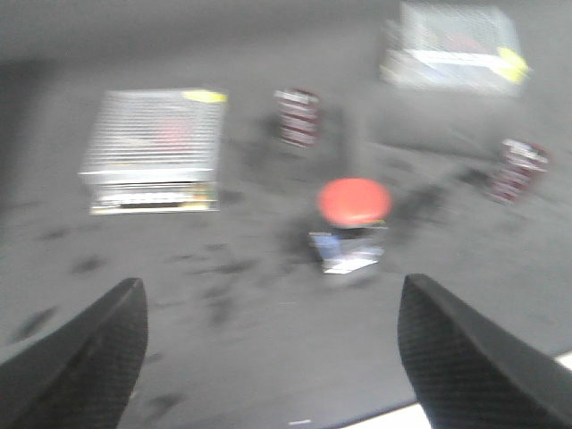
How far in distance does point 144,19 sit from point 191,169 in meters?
0.33

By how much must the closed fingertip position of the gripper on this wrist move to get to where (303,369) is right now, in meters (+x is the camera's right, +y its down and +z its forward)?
(0.019, 0.092, 0.192)

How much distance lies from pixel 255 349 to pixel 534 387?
10.67 inches

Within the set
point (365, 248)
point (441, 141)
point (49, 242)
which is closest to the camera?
point (365, 248)

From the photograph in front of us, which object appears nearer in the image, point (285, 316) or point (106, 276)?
point (285, 316)

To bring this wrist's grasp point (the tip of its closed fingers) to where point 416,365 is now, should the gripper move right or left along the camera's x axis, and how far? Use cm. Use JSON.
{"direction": "right", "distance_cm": 3.4}

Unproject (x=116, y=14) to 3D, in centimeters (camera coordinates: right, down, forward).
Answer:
(-22.0, -24.9, 61.6)

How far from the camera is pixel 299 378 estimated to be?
309mm

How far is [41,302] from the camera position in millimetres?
353

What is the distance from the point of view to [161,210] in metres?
0.40

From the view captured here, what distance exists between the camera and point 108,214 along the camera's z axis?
1.318 ft

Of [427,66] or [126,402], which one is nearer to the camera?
[126,402]

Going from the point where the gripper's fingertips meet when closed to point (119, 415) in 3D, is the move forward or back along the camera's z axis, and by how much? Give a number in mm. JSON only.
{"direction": "back", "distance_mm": 20}

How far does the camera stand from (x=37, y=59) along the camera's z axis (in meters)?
0.56

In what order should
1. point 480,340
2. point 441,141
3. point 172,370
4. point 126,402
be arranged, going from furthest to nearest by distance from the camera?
point 441,141
point 172,370
point 126,402
point 480,340

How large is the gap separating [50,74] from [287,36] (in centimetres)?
29.3

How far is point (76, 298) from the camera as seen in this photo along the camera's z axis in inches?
13.91

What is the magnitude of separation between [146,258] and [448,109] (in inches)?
13.31

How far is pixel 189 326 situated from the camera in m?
0.34

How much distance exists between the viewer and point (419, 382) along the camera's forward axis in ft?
0.35

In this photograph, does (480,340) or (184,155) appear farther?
(184,155)

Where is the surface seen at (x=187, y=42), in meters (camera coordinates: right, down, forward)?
(-0.113, -0.195, 0.566)

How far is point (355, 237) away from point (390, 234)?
0.06m

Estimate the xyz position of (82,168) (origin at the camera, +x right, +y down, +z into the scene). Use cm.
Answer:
(-19.1, -2.6, 43.9)

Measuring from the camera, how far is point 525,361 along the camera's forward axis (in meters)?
0.08

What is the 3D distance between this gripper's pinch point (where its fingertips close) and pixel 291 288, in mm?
234

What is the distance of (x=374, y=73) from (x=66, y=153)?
345mm
